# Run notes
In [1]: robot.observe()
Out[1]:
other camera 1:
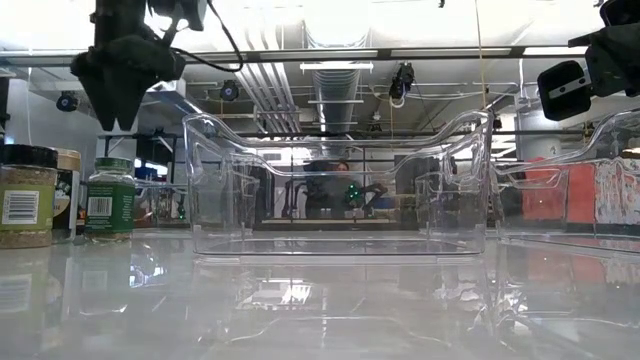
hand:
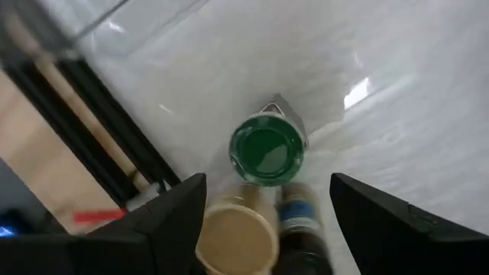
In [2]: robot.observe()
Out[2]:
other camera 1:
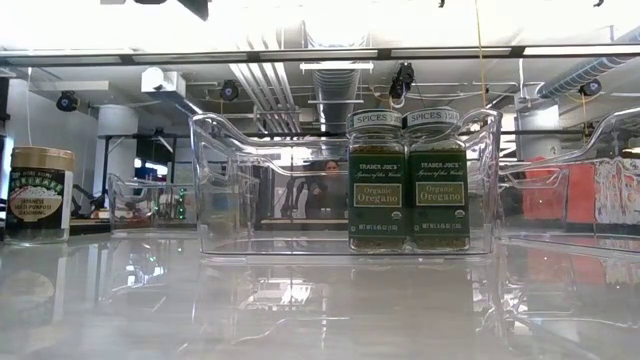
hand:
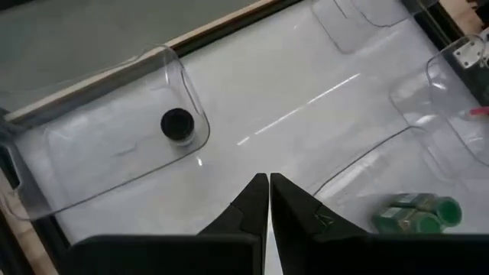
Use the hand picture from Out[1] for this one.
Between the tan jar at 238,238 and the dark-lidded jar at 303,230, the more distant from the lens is the dark-lidded jar.
